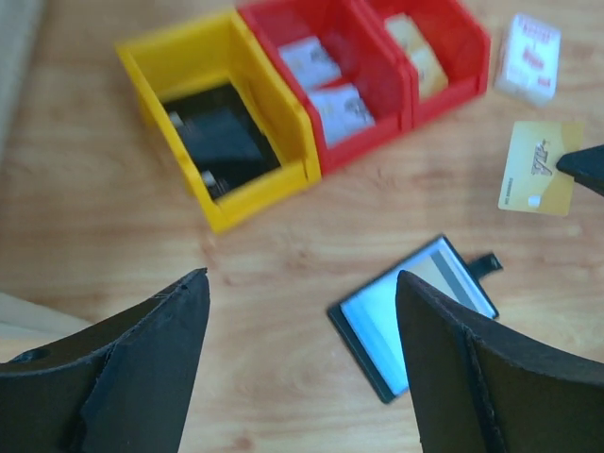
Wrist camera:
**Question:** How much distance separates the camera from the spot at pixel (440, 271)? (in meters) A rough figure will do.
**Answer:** approximately 0.42 meters

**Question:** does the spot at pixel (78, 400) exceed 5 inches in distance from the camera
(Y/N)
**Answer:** N

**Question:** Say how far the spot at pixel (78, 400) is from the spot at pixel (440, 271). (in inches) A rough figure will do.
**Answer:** approximately 16 inches

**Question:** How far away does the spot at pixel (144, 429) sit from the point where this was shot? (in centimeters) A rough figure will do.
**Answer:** approximately 9 centimeters

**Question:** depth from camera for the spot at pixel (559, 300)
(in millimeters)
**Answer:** approximately 444 millimeters

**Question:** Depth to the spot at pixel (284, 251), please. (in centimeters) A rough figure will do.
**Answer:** approximately 40 centimeters

